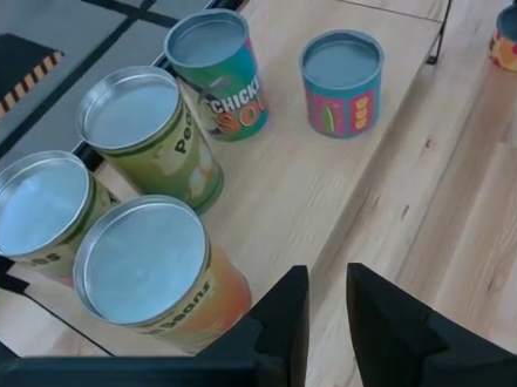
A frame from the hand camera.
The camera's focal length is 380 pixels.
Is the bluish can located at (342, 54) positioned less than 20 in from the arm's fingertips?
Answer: yes
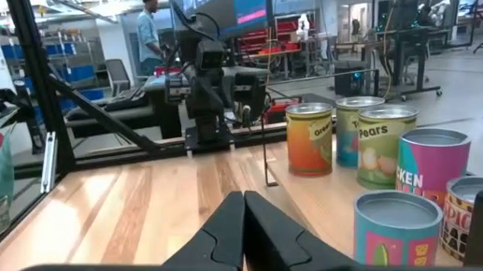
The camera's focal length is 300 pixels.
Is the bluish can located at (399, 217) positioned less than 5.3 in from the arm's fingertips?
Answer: no
